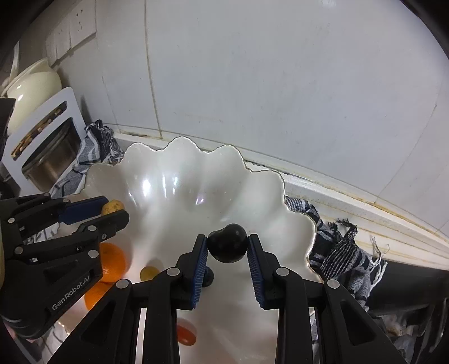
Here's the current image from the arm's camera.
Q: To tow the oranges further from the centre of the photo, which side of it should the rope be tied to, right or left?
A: left
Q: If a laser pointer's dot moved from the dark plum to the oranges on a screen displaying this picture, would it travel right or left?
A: left
